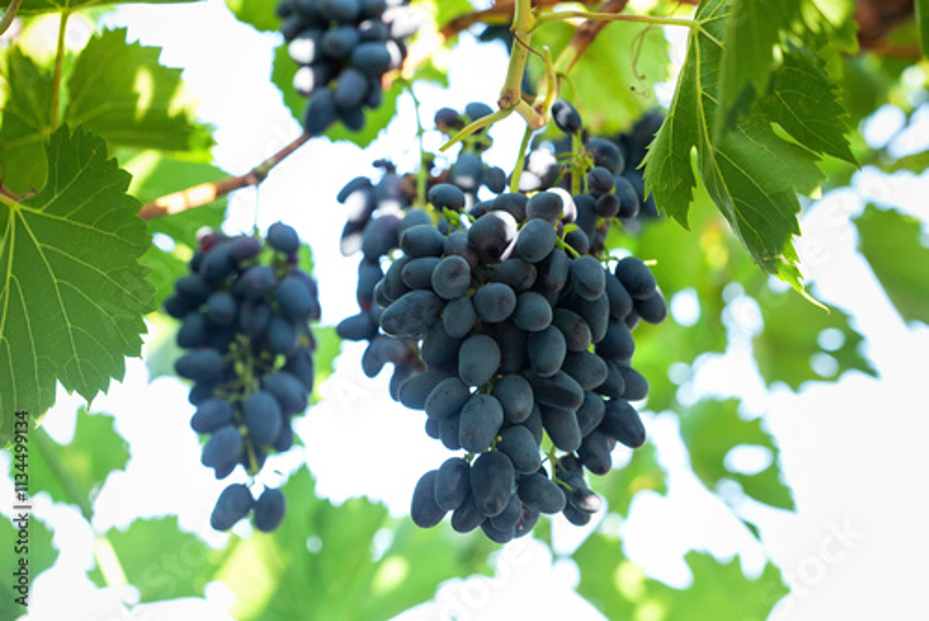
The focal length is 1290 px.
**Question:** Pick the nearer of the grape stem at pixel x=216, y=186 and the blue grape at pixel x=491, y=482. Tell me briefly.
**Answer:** Going with the blue grape.

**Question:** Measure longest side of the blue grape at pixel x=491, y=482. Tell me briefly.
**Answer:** Roughly 3.5 cm at its longest.

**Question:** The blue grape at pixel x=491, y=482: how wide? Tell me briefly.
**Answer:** Around 2.2 cm across.

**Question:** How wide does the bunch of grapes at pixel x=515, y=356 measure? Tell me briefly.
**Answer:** Best guess: 13.7 cm.

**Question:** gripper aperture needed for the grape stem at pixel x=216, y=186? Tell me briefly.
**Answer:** Around 1.1 cm, I'd say.

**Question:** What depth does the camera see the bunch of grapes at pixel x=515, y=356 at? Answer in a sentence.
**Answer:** The camera is 72.0 cm from the bunch of grapes at pixel x=515, y=356.

